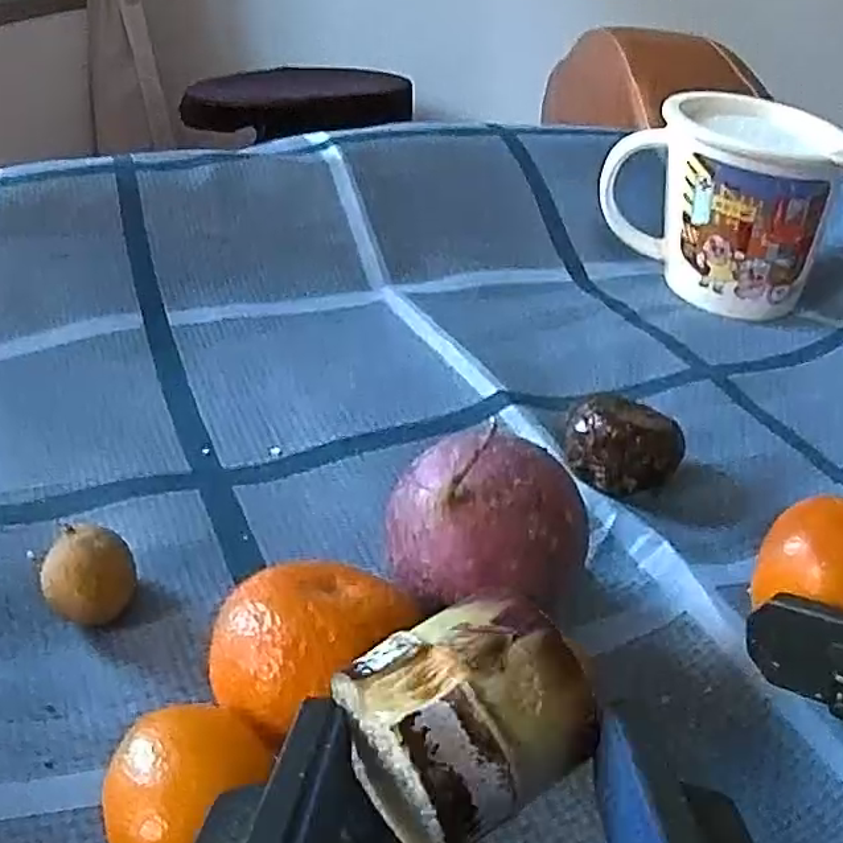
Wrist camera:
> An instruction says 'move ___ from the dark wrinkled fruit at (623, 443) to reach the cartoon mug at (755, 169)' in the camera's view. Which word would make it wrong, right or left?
Left.
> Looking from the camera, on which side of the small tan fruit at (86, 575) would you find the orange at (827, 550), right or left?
Right.
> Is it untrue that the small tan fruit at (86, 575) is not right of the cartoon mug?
No.
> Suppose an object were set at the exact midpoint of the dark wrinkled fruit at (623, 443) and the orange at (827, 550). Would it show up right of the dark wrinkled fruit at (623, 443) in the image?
Yes.
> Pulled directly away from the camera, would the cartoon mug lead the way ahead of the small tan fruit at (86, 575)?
Yes.
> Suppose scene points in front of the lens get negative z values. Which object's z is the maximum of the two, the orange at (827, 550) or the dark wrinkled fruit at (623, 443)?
The orange.
